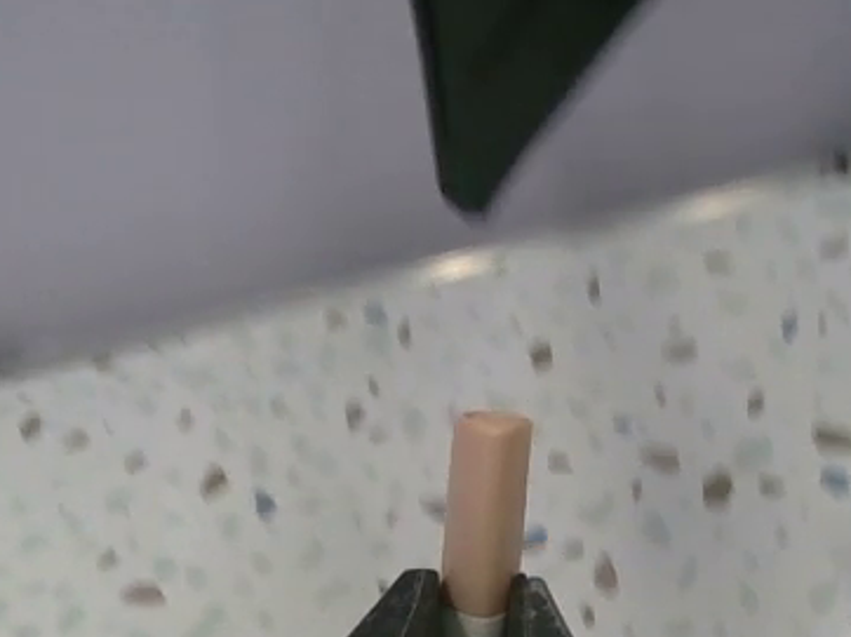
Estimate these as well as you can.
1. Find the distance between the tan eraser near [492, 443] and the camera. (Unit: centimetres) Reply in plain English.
Seen from the camera, the tan eraser near [492, 443] lies at a depth of 14.1 centimetres.
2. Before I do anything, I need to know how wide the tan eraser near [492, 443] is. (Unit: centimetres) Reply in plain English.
The real width of the tan eraser near [492, 443] is roughly 1.2 centimetres.
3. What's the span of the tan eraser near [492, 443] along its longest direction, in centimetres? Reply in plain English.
Physically, the tan eraser near [492, 443] is about 3.1 centimetres in length.
